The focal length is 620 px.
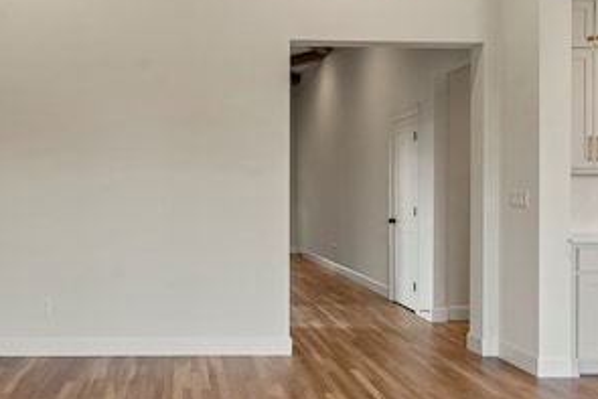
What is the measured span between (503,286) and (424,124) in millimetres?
2230

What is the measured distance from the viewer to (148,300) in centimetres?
472

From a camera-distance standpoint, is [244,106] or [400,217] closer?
[244,106]

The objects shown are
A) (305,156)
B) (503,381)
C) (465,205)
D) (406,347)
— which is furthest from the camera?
(305,156)

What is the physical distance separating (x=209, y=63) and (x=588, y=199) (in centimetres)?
307

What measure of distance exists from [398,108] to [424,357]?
11.1 feet

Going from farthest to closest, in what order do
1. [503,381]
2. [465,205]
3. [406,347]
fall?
[465,205], [406,347], [503,381]

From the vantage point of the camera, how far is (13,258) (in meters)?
4.50

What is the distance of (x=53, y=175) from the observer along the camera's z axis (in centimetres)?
456

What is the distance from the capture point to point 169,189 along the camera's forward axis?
474 cm

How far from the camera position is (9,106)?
176 inches

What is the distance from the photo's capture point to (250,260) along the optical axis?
191 inches

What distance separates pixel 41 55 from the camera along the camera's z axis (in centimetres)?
451

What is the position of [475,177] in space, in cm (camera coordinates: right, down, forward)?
(137, -19, 533)

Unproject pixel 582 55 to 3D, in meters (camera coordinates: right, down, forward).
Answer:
(2.03, -1.07, 4.97)

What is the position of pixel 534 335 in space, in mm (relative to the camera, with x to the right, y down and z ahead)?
(1579, 932, 4720)

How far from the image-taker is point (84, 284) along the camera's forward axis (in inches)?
182

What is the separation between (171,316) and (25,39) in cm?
243

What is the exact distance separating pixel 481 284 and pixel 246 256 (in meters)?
1.86

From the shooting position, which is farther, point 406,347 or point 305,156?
point 305,156

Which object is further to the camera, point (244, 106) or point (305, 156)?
point (305, 156)

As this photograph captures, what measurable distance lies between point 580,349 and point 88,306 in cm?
351

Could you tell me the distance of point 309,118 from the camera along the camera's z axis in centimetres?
1177
